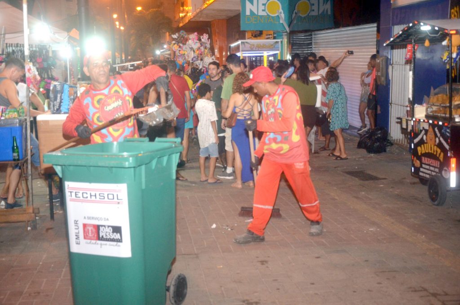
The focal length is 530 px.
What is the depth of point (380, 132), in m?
11.695
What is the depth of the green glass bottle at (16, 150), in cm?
657.8
